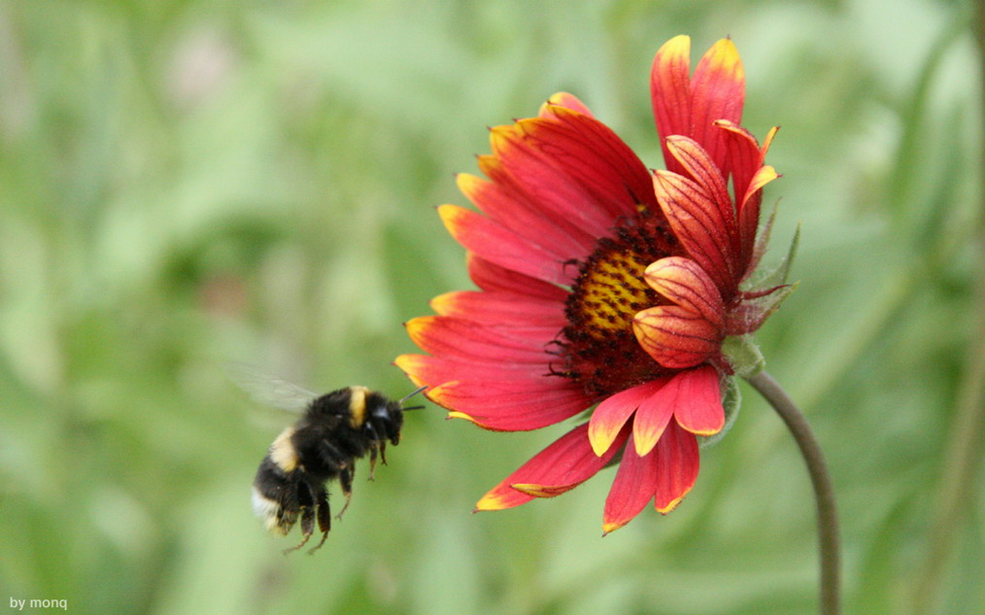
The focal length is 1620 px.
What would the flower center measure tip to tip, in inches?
About 0.8 inches.
